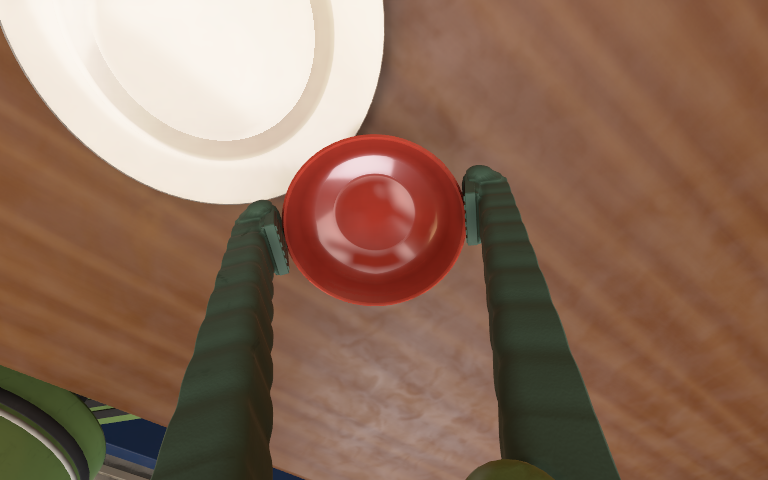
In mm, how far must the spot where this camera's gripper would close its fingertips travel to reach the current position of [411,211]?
33

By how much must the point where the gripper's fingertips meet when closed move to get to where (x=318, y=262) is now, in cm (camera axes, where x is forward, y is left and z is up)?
(1.9, 4.0, -3.4)

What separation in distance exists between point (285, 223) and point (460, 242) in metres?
0.12

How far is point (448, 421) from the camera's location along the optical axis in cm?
47.9

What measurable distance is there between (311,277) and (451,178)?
11.5 centimetres

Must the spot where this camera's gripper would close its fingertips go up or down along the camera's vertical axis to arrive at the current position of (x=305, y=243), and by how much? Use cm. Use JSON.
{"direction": "down", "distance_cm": 2.1}

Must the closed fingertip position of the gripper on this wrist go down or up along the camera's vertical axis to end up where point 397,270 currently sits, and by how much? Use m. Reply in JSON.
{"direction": "down", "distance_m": 0.041}

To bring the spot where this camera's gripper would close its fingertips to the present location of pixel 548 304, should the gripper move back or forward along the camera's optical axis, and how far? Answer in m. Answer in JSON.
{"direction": "back", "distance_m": 0.133}

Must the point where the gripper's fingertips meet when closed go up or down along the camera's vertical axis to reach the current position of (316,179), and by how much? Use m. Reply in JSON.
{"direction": "up", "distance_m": 0.022}

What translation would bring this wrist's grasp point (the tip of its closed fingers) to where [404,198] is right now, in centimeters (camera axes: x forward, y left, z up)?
(1.5, -2.2, 1.1)

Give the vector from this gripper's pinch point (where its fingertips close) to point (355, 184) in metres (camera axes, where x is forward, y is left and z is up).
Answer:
(0.010, 0.012, 0.020)

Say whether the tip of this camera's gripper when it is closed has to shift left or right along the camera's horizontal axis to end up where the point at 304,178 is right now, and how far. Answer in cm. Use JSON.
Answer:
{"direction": "left", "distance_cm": 4.2}

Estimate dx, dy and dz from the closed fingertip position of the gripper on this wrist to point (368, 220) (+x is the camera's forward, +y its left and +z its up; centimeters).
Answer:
(2.1, 0.4, -0.4)

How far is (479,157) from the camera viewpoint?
32.9 centimetres

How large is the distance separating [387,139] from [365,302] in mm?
115

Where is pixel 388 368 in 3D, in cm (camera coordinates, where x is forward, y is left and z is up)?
(43.4, -0.6, -16.0)

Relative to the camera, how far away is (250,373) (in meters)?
0.10

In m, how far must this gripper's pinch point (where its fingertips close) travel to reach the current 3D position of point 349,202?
0.03

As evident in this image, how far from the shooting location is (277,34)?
27.6 centimetres

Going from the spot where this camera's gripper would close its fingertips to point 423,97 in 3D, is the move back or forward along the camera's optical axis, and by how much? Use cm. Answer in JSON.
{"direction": "forward", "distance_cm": 7.2}
